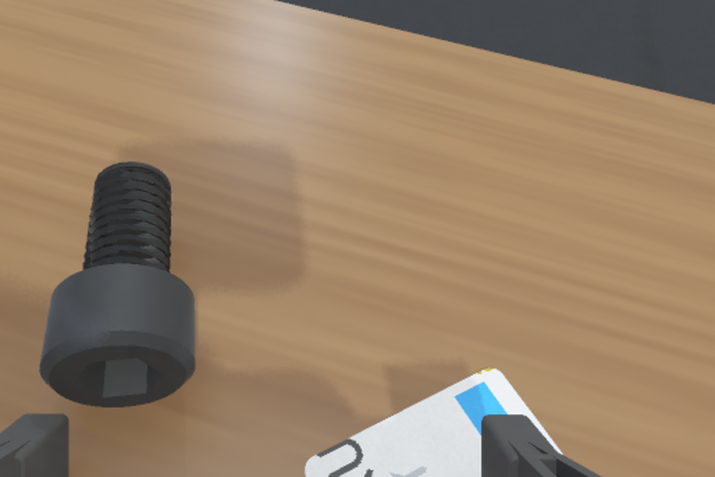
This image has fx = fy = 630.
What lateral offset separates the bolt from the gripper's fingertips (cm)? Reply in plain English.
3.0 cm left.

For this frame, decide whether the end effector is aligned with the spot at pixel column 120, row 224 to within 4.6 cm.
No

left or right of the jaws: the spot at pixel column 231, row 120
Reply in plain English.
Left for the spot at pixel column 231, row 120.

